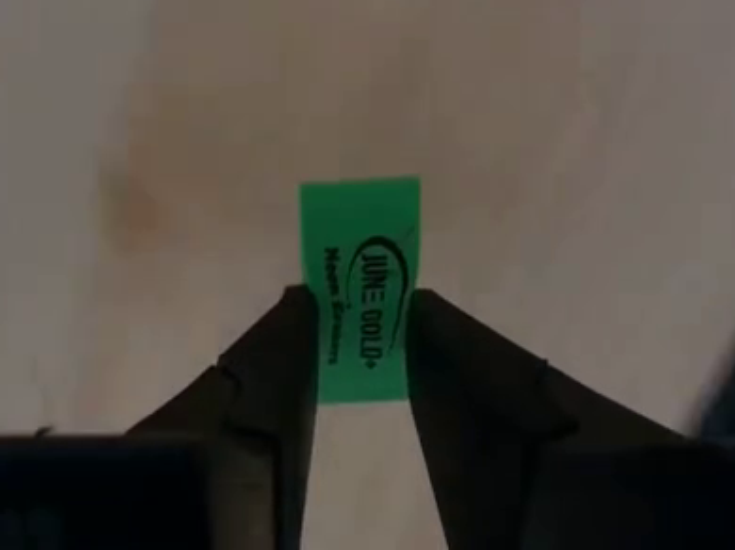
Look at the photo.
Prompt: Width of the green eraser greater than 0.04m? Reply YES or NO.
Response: NO.

